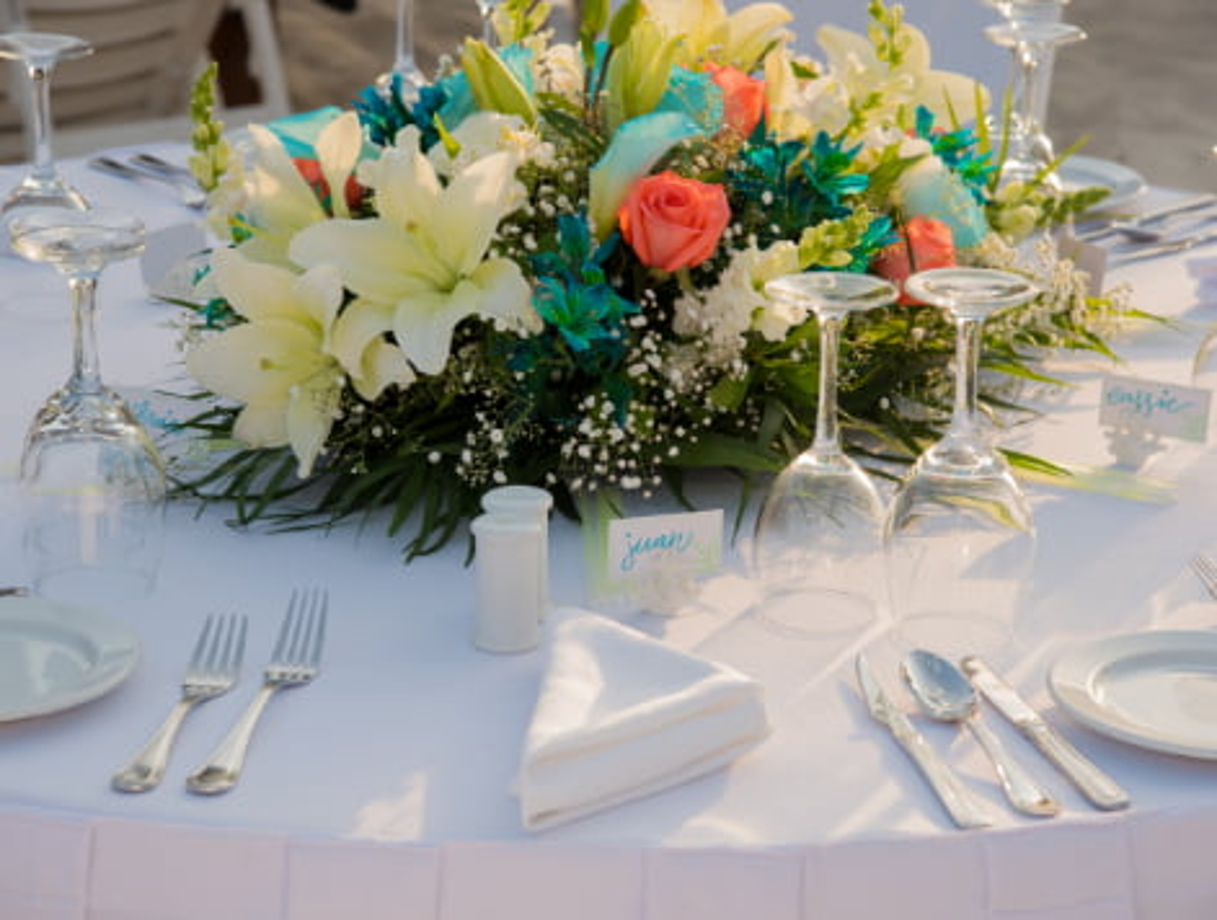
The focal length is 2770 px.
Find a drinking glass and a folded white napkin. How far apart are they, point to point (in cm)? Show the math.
Drinking glass: at (962, 497), depth ≈ 149.4 cm
Folded white napkin: at (626, 719), depth ≈ 136.3 cm
Gap across the image ≈ 21.1 cm
Depth gap = 149.4 - 136.3 = 13.1 cm
Straight-line distance = √(gap across the image² + depth gap²) = √(21.1² + 13.1²) = 24.8 cm
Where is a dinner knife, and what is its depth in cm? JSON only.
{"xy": [923, 753], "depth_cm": 139.5}
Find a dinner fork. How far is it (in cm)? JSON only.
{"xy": [277, 675], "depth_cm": 146.5}
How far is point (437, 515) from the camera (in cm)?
168.4
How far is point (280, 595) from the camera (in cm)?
158.6
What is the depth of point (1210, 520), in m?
1.732
